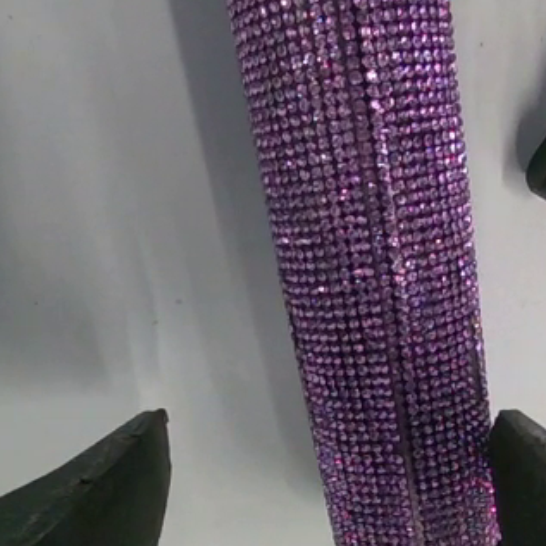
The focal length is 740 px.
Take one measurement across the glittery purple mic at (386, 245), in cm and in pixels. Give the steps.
True span: about 3.6 cm
Edge pixels: (278, 258), (473, 236)
Span in pixels = sqrt((473 - 278)^2 + (258 - 236)^2) = 196 px
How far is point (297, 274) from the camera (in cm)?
13.7
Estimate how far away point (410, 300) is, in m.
0.132
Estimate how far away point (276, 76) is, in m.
0.126
